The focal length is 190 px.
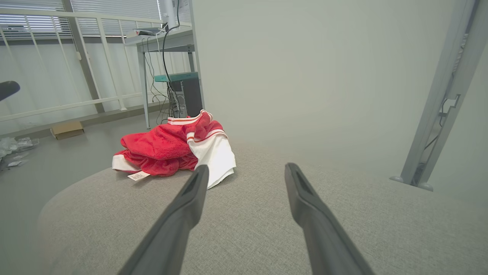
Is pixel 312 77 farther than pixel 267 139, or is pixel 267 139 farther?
pixel 267 139

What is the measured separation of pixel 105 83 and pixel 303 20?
2557 millimetres

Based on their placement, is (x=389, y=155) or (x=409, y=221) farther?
(x=389, y=155)

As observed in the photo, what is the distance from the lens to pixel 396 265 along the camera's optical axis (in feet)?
0.616

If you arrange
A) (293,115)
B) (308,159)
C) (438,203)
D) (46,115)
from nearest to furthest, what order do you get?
(438,203) → (308,159) → (293,115) → (46,115)

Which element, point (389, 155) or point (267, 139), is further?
point (267, 139)

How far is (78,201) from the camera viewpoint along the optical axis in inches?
13.31

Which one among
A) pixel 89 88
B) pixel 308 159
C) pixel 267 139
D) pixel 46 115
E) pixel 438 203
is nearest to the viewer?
pixel 438 203

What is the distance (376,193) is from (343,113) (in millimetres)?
378

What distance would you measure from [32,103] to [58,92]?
25.4 centimetres

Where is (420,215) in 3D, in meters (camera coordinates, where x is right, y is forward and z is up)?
(0.248, 0.252, -0.090)

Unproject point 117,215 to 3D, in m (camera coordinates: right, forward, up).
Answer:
(-0.197, 0.291, -0.100)

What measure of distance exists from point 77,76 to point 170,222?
2848 mm

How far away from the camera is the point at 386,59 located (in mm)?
494

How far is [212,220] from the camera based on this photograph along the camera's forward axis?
0.857 feet

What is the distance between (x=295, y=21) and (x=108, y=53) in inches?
96.62

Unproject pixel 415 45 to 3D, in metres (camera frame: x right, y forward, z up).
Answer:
(0.429, 0.448, 0.263)

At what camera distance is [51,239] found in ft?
0.883

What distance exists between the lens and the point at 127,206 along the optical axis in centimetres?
30.7

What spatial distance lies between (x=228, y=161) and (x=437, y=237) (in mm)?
309

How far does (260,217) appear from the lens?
0.261 m

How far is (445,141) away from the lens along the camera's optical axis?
0.470 metres

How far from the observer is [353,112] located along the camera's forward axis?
592 mm
